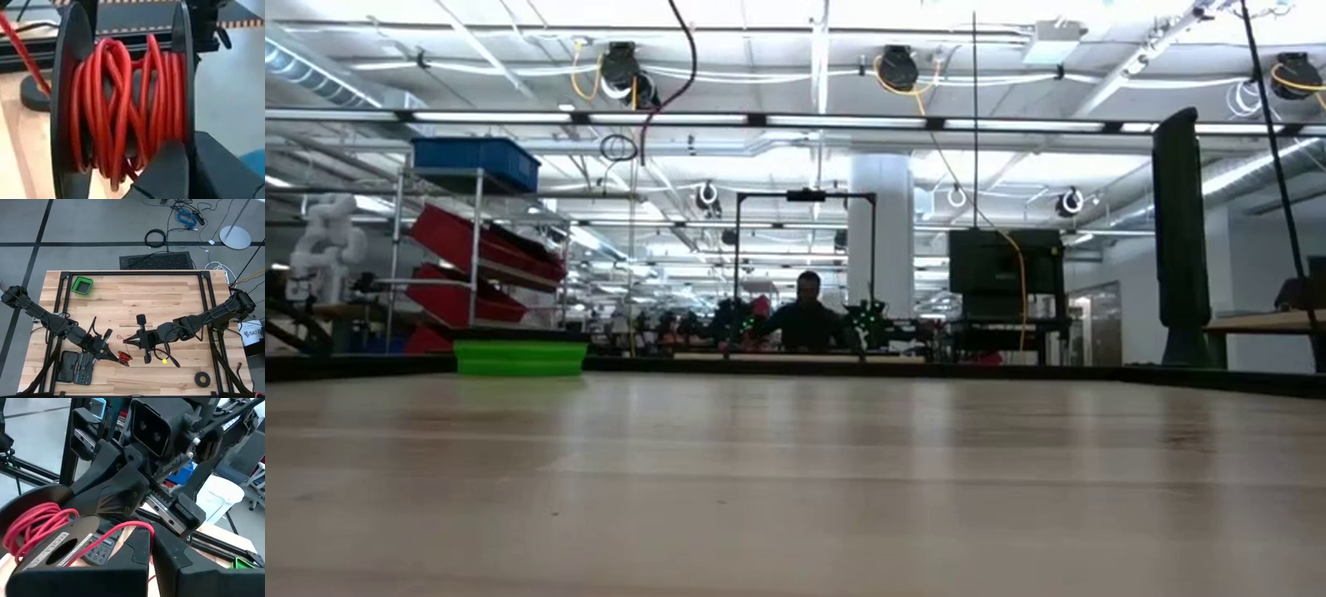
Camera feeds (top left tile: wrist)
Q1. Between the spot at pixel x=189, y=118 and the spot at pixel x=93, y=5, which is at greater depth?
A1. spot at pixel x=93, y=5

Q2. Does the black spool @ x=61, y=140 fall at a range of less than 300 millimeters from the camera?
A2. yes

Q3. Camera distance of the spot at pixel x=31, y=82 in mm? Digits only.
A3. 597

